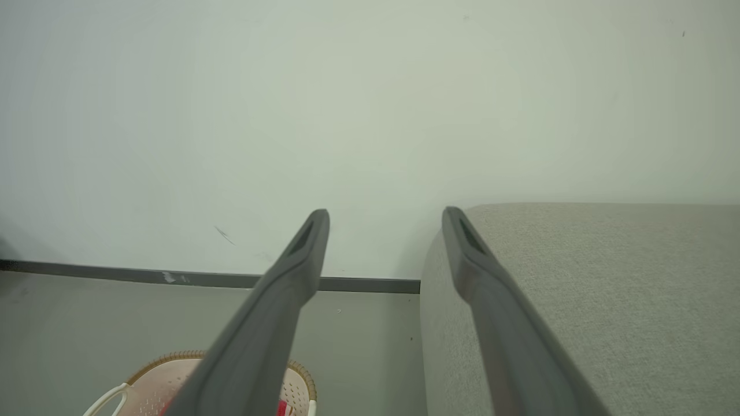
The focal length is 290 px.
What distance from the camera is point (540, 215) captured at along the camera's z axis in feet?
1.299

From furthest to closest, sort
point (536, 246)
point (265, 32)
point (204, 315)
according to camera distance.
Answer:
point (204, 315)
point (265, 32)
point (536, 246)

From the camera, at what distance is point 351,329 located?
651 mm

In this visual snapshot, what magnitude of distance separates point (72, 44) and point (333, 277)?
0.685 m

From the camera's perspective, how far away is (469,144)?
50.8 centimetres

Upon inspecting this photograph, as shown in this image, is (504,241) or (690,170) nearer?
(504,241)

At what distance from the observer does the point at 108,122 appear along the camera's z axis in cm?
55.0

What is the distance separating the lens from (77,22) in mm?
453

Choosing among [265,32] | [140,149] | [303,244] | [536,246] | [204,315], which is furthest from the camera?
[204,315]

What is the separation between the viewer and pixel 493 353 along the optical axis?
65 millimetres

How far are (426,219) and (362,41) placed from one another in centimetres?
35.4

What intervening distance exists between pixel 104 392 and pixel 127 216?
37.4 cm

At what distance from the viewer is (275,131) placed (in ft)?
1.740

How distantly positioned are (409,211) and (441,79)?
25.8 cm

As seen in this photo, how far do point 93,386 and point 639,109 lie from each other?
1.117m

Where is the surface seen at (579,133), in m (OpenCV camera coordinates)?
(0.354, -0.121, 0.478)

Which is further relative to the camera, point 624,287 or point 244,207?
point 244,207

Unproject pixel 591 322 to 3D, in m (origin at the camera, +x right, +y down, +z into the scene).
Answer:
(0.191, 0.101, 0.241)

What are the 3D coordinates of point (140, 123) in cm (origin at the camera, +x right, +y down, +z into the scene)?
(-44.7, -15.8, 54.5)

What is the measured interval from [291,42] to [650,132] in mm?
606

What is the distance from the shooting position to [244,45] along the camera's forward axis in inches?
17.96

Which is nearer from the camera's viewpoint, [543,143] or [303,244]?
[303,244]

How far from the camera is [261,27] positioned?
0.438 meters
